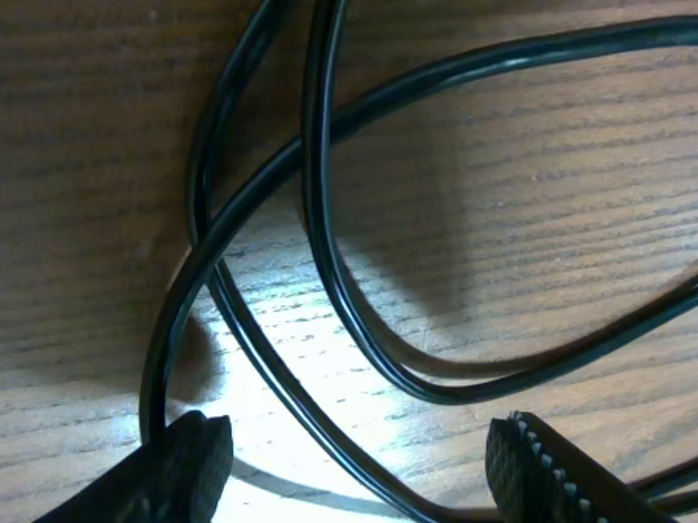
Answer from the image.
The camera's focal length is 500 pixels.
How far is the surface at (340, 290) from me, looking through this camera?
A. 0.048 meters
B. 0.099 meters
B
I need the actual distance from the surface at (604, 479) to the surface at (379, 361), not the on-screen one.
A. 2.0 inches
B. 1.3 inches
A
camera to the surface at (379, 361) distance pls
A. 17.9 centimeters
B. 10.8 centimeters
B
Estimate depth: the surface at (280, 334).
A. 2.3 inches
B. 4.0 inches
B
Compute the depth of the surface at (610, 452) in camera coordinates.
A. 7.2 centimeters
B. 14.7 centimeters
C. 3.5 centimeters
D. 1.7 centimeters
B
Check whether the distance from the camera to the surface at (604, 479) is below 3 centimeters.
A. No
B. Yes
A
